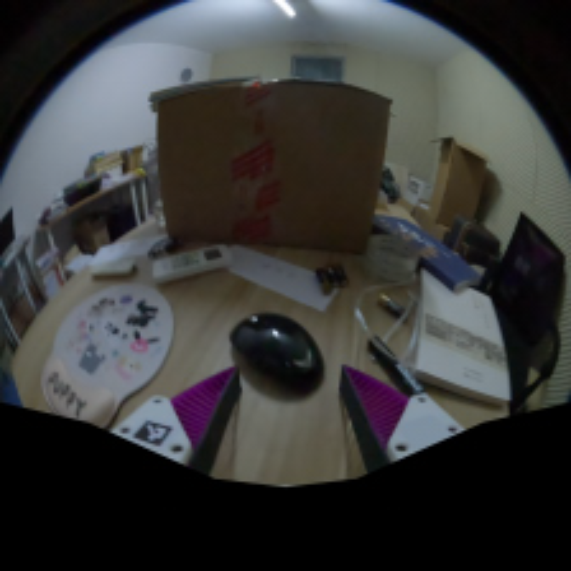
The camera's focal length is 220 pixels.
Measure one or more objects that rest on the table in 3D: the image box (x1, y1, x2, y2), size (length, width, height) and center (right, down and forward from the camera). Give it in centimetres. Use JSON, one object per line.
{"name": "black computer mouse", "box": [229, 314, 324, 390], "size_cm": [9.5, 5.4, 3.4], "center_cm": [-0.8, 6.4, 21.2]}

